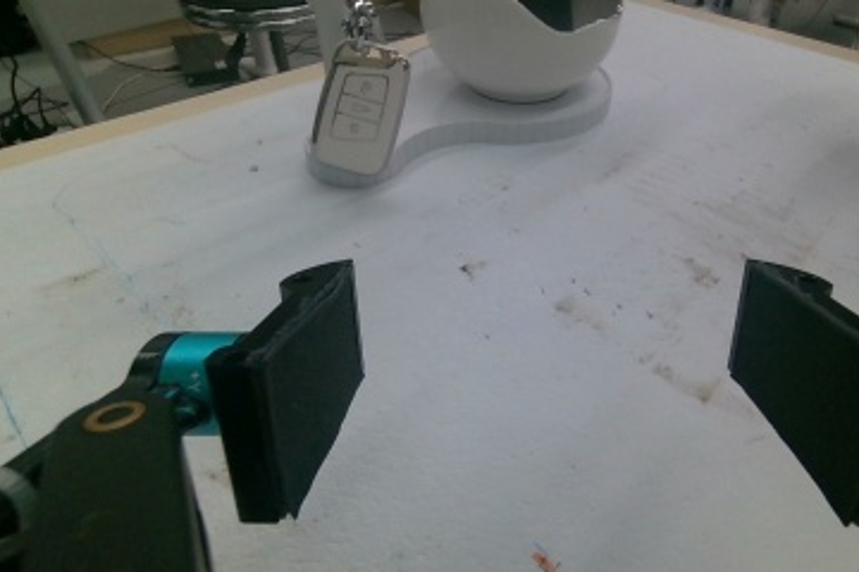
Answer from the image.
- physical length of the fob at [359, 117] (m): 0.066
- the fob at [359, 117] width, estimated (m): 0.043
